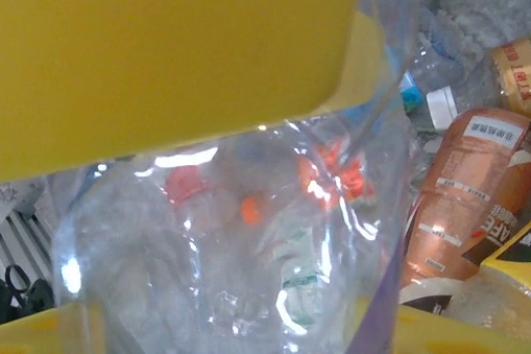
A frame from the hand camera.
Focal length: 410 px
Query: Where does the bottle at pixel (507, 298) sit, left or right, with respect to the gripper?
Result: right
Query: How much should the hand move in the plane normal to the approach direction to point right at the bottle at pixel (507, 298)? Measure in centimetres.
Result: right 14.6 centimeters / down 7.8 centimeters
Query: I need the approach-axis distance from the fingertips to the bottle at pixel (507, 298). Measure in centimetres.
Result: 8.8 centimeters
